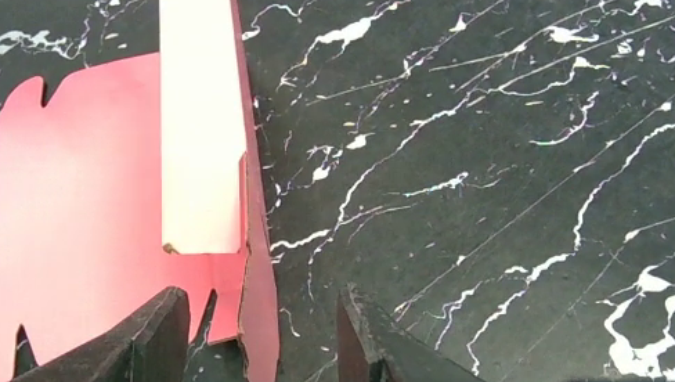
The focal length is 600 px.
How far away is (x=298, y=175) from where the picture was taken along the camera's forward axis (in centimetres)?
25.9

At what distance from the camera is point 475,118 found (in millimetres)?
267

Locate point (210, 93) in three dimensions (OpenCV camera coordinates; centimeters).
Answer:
(-3.7, -2.8, 17.3)

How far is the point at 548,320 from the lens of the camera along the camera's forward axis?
0.214 m

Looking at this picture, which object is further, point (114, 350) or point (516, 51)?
point (516, 51)

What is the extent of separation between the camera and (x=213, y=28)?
7.41 inches

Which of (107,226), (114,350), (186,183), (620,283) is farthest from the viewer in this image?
(107,226)

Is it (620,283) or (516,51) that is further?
(516,51)

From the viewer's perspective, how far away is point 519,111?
0.874ft

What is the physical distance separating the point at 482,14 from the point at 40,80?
0.743 ft

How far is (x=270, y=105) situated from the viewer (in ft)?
0.925

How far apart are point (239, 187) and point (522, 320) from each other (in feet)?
0.384

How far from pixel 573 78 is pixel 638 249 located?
0.085m

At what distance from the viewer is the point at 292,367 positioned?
0.696ft

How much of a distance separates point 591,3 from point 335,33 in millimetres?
121

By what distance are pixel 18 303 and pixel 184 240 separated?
0.415 feet

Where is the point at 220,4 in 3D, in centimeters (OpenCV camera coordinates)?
(-3.8, -6.0, 19.5)

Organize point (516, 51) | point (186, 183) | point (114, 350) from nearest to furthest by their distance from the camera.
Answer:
point (114, 350)
point (186, 183)
point (516, 51)

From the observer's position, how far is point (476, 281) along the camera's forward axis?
225 millimetres

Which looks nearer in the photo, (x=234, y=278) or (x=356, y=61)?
(x=234, y=278)

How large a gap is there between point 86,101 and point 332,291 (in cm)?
16.4

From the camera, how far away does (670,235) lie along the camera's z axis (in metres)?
0.229

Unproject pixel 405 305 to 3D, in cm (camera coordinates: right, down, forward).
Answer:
(2.5, 4.2, 22.2)
